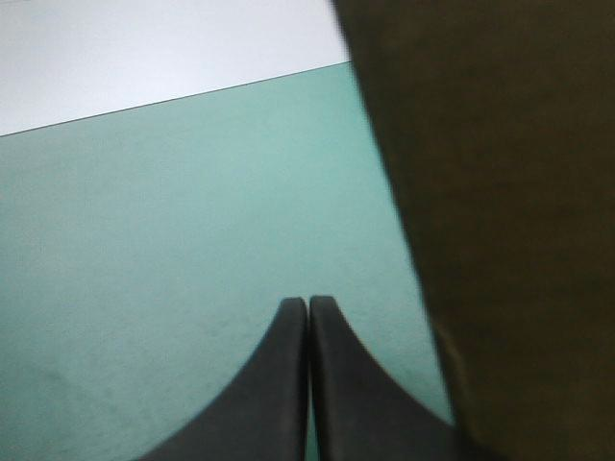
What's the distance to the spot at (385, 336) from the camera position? 42.9cm
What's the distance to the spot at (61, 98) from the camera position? 53.9cm
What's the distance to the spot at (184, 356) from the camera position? 37.7cm
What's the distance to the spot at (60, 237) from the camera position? 42.1cm
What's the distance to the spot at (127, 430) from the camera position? 33.5cm
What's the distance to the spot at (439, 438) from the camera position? 6.1cm
